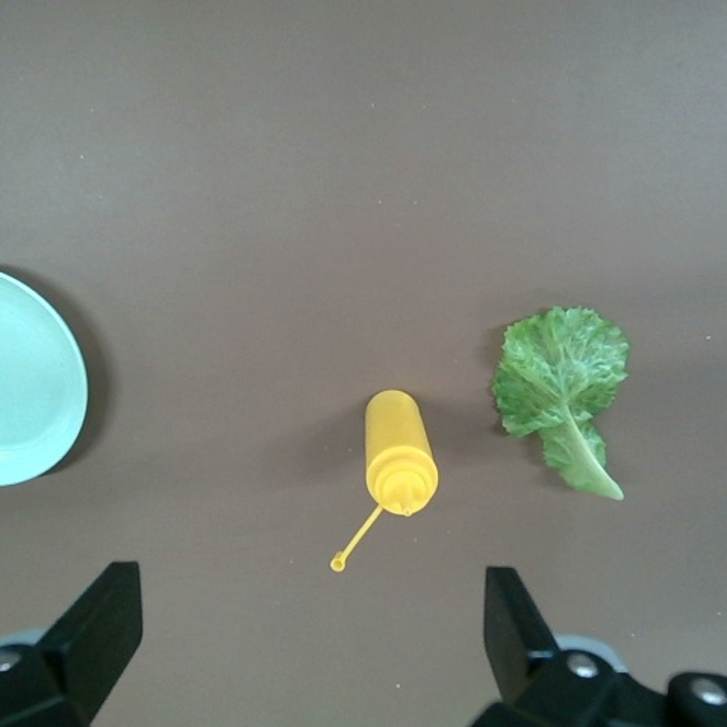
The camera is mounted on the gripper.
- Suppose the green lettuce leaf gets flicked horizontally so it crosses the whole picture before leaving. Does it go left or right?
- Left
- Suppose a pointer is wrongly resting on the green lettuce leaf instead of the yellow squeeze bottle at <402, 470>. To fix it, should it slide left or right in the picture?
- Left
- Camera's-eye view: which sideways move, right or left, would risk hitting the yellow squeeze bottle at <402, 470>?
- Right
